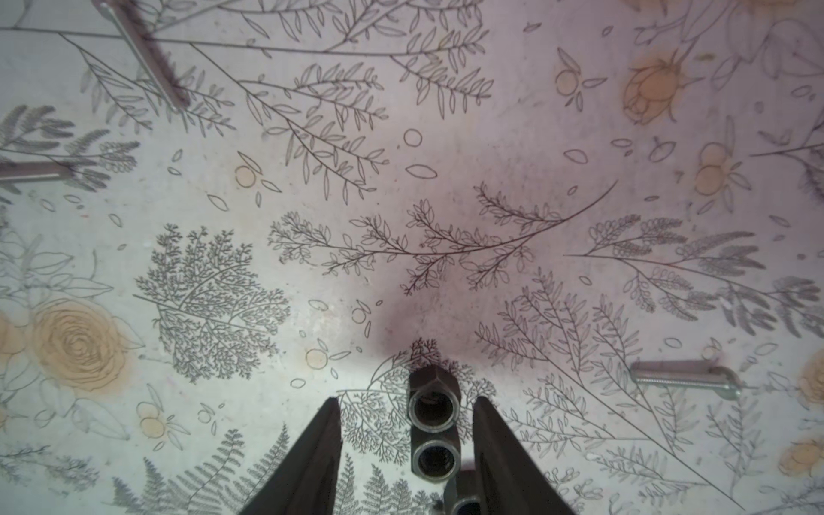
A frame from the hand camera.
The lateral shift required before the jaws line up with the silver screw near (x=719, y=380) is 126 mm to the right.
Taken left-right from the claw, the black nut near (x=433, y=385) is located 9 mm to the right.
The remaining forward travel before the fingers are even with the silver screw near (x=719, y=380) is 21 mm.
